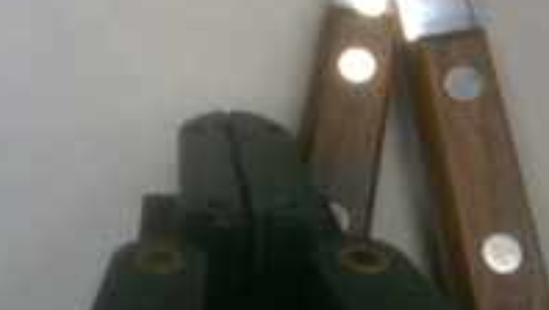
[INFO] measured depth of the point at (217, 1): 11.7 cm
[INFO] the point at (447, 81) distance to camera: 11.0 cm
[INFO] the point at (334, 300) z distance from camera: 6.5 cm
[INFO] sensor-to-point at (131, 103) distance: 11.4 cm
